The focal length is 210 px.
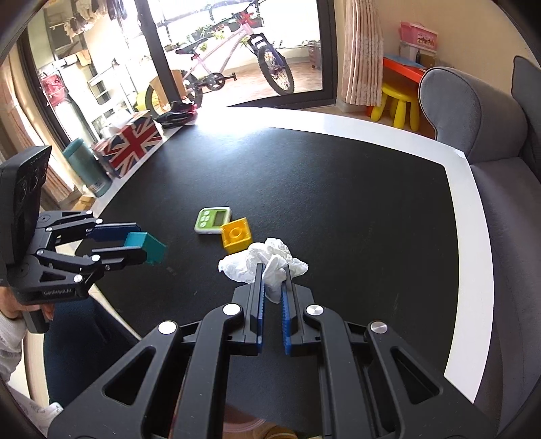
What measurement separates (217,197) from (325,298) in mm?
213

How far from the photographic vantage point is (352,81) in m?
0.97

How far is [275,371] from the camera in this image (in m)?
0.17

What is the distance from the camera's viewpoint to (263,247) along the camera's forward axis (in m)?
0.14

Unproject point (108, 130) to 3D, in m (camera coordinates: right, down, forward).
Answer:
(-0.406, -0.222, 0.367)

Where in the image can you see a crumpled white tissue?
[267,258]

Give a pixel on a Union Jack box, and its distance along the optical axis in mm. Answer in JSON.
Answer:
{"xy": [130, 144], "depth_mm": 405}

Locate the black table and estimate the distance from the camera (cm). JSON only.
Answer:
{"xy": [338, 189], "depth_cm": 28.7}

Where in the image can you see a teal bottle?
(86, 167)

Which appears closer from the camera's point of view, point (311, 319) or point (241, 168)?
point (311, 319)

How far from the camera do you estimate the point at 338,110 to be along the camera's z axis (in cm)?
129.7

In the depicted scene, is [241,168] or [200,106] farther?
[200,106]

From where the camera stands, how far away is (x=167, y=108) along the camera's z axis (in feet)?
4.24

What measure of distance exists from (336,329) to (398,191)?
274 mm

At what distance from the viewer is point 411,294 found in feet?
0.60

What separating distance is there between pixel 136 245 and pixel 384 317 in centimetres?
25.7

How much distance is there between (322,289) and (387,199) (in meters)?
0.16

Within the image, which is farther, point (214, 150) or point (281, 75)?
point (281, 75)

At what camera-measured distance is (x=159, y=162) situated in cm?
41.3

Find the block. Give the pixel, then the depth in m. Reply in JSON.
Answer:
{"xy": [155, 249], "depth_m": 0.178}

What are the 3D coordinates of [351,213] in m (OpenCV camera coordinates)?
(0.108, -0.008, 0.260)

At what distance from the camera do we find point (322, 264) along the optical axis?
226 millimetres
